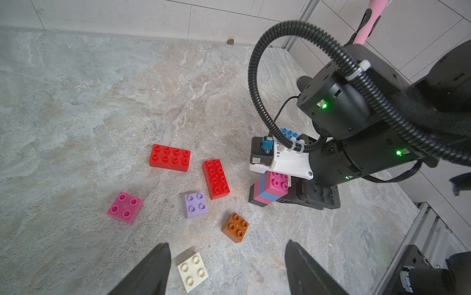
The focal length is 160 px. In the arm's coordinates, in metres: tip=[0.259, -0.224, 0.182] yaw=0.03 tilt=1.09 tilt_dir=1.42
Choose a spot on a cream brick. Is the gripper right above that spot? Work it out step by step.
Cream brick: pixel (193, 271)
Spot straight below the gripper: (190, 261)
Offset right in the image ≈ 0.006 m
Offset up in the image ≈ -0.010 m
Image right, in the arm's axes = (cos(yaw), sin(yaw)) = (cos(0.03), sin(0.03)) = (1.000, 0.030)
Image up, in the arm's axes = (-sin(yaw), cos(yaw)) = (-0.030, 1.000)
Move = offset right * image right + offset up * image up = 0.006 * (1.000, 0.030) + (-0.010) * (-0.030, 1.000) = (0.006, -0.010) m
New position = tip + move = (0.259, -0.224) + (0.006, -0.010) = (0.265, -0.234) m
Distance to move = sqrt(0.006^2 + (-0.010)^2) = 0.012 m
Lined up (within 0.02 m)? 0.012 < 0.02, so yes
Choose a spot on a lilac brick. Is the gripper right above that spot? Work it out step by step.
Lilac brick: pixel (195, 204)
Spot straight below the gripper: (190, 261)
Offset right in the image ≈ -0.001 m
Offset up in the image ≈ 0.068 m
Image right, in the arm's axes = (cos(yaw), sin(yaw)) = (cos(0.03), sin(0.03)) = (1.000, 0.030)
Image up, in the arm's axes = (-sin(yaw), cos(yaw)) = (-0.030, 1.000)
Move = offset right * image right + offset up * image up = -0.001 * (1.000, 0.030) + 0.068 * (-0.030, 1.000) = (-0.003, 0.068) m
New position = tip + move = (0.259, -0.224) + (-0.003, 0.068) = (0.256, -0.156) m
Distance to move = sqrt((-0.003)^2 + 0.068^2) = 0.068 m
Lined up (within 0.02 m)? 0.068 >= 0.02, so no
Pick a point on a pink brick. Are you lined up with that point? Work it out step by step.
Pink brick: pixel (124, 208)
Spot straight below the gripper: (190, 261)
Offset right in the image ≈ -0.093 m
Offset up in the image ≈ 0.055 m
Image right, in the arm's axes = (cos(yaw), sin(yaw)) = (cos(0.03), sin(0.03)) = (1.000, 0.030)
Image up, in the arm's axes = (-sin(yaw), cos(yaw)) = (-0.030, 1.000)
Move = offset right * image right + offset up * image up = -0.093 * (1.000, 0.030) + 0.055 * (-0.030, 1.000) = (-0.095, 0.052) m
New position = tip + move = (0.259, -0.224) + (-0.095, 0.052) = (0.164, -0.172) m
Distance to move = sqrt((-0.095)^2 + 0.052^2) = 0.108 m
Lined up (within 0.02 m)? 0.108 >= 0.02, so no
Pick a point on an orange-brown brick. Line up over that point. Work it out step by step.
Orange-brown brick: pixel (234, 226)
Spot straight below the gripper: (190, 261)
Offset right in the image ≈ 0.062 m
Offset up in the image ≈ 0.043 m
Image right, in the arm's axes = (cos(yaw), sin(yaw)) = (cos(0.03), sin(0.03)) = (1.000, 0.030)
Image up, in the arm's axes = (-sin(yaw), cos(yaw)) = (-0.030, 1.000)
Move = offset right * image right + offset up * image up = 0.062 * (1.000, 0.030) + 0.043 * (-0.030, 1.000) = (0.061, 0.045) m
New position = tip + move = (0.259, -0.224) + (0.061, 0.045) = (0.320, -0.179) m
Distance to move = sqrt(0.061^2 + 0.045^2) = 0.076 m
Already lined up (within 0.02 m)? 0.076 >= 0.02, so no
